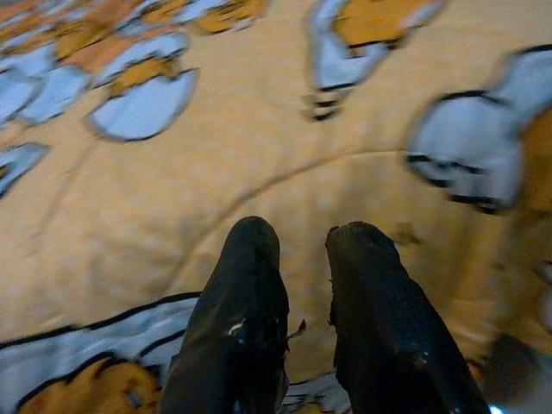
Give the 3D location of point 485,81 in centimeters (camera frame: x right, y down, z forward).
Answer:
(18.1, -10.6, 29.9)

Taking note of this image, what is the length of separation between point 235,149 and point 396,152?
5.43 inches

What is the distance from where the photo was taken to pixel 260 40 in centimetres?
41.0

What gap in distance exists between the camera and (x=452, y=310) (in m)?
0.392

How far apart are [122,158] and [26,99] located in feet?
0.840

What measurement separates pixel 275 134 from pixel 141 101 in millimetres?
185

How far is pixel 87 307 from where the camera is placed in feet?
0.962

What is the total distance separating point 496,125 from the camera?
0.296 m

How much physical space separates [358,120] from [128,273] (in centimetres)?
23.5

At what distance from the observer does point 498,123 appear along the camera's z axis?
0.296 meters

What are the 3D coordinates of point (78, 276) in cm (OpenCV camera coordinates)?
(-16.4, 6.0, 29.1)

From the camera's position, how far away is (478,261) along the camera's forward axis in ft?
1.108

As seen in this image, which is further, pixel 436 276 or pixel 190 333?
pixel 436 276

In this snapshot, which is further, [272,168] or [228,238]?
[272,168]

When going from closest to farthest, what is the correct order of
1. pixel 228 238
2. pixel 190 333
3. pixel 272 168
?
1. pixel 190 333
2. pixel 228 238
3. pixel 272 168

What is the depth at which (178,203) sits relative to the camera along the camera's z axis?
293mm

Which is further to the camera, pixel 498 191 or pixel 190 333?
pixel 498 191

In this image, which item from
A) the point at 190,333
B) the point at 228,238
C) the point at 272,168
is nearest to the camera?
the point at 190,333

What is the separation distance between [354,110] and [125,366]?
30.6 cm

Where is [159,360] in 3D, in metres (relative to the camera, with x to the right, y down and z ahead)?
(-0.105, 0.141, 0.315)

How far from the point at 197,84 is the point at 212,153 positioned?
12.1 centimetres

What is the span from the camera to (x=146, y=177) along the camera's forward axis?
0.315 m

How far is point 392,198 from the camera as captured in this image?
29.4 centimetres
